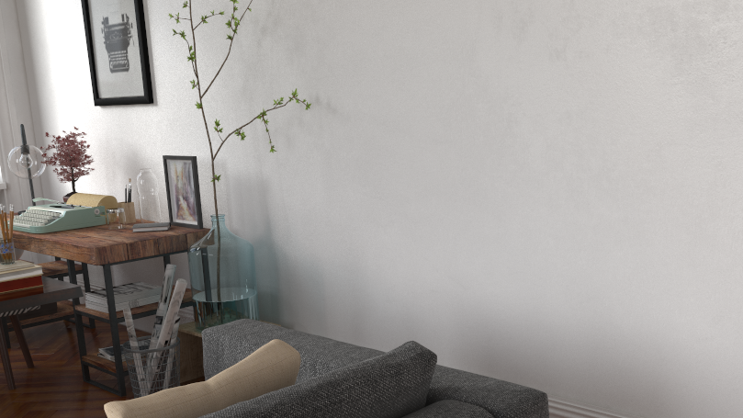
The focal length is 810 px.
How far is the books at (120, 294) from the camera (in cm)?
409.5
